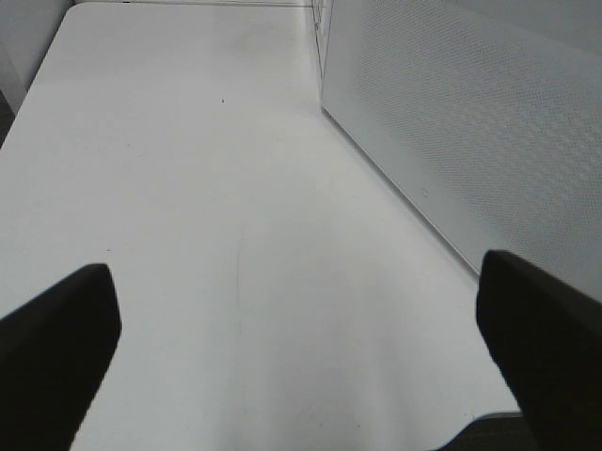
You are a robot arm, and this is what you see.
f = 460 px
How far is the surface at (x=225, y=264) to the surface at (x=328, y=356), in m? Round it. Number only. 0.12
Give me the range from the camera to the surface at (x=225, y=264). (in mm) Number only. 416
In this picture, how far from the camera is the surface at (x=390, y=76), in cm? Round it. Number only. 41
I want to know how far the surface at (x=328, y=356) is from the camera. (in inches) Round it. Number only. 15
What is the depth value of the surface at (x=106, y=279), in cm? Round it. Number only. 12
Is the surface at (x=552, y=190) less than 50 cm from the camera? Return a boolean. true
